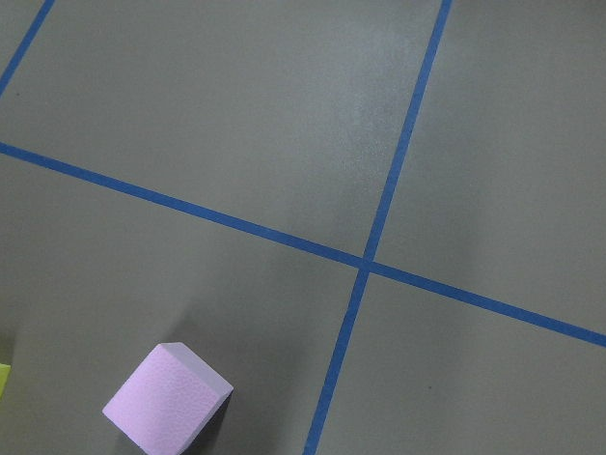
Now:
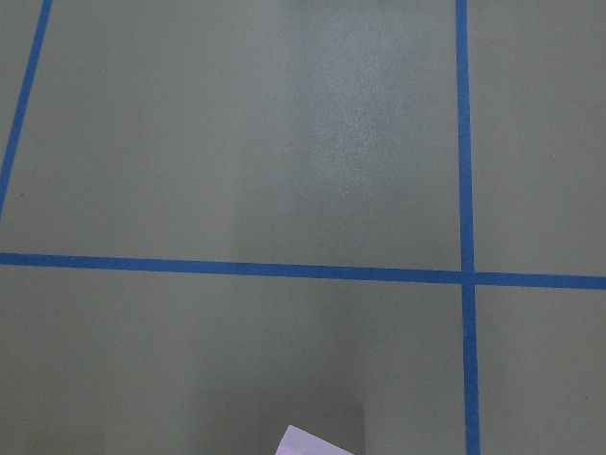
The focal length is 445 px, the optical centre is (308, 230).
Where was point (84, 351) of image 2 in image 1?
[31, 236]
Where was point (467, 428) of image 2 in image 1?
[325, 384]
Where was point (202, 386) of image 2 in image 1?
[119, 291]
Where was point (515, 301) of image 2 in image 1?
[398, 295]
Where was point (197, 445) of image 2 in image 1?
[100, 337]
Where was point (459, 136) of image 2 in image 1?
[398, 148]
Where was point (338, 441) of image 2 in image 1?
[216, 366]
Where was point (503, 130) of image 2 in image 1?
[435, 153]
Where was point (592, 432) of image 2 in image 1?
[426, 416]
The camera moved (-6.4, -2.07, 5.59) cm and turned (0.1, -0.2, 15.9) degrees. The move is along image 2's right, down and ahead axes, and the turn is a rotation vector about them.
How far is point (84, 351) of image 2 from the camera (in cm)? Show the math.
Match in image 1: (31, 236)
Lens distortion: small
With the camera's turn undone = (31, 236) rotated by (-0.1, 0.2, -15.9) degrees = (45, 312)
Parallax in x = 45 - 84 = -39 px
Pixels from centre = 45 - 308 = -263 px
Depth = (focal length * move right - pixels from centre * move ahead) / parallax = (445 * (-6.4) - (-263) * 5.59) / (-39) = (-2848 - (-1470.17)) / (-39) = -1377.83 / (-39) = 35.3 cm
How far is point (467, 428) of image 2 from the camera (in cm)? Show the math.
Match in image 1: (325, 384)
Lens distortion: small
With the camera's turn undone = (325, 384) rotated by (-0.1, 0.2, -15.9) degrees = (368, 374)
Parallax in x = 368 - 467 = -99 px
Pixels from centre = 368 - 308 = 60 px
Depth = (focal length * move right - pixels from centre * move ahead) / parallax = (445 * (-6.4) - 60 * 5.59) / (-99) = (-2848 - 335.4) / (-99) = -3183.4 / (-99) = 32.2 cm
